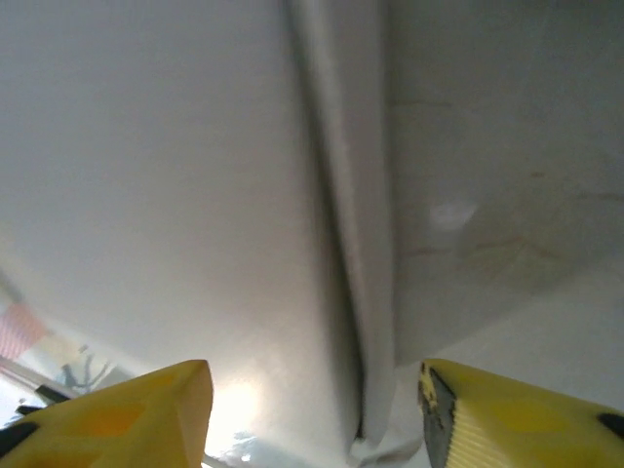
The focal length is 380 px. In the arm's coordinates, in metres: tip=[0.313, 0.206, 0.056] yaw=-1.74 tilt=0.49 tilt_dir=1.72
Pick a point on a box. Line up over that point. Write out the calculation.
Box: pixel (356, 245)
Where the gripper would land: (363, 291)
Error right in the image ≈ -0.003 m
Error up in the image ≈ 0.018 m
Image right, in the arm's axes = (cos(yaw), sin(yaw)) = (cos(-1.74), sin(-1.74)) = (-0.168, -0.986)
Image up, in the arm's axes = (-sin(yaw), cos(yaw)) = (0.986, -0.168)
Move = error right * image right + error up * image up = -0.003 * (-0.168, -0.986) + 0.018 * (0.986, -0.168) = (0.018, 0.000) m
Target = tip + move = (0.313, 0.206) + (0.018, 0.000) = (0.331, 0.206) m
Length of the move = sqrt(0.018^2 + 0.000^2) = 0.018 m
Lined up before moving (within 0.02 m)? 0.018 < 0.02, so yes
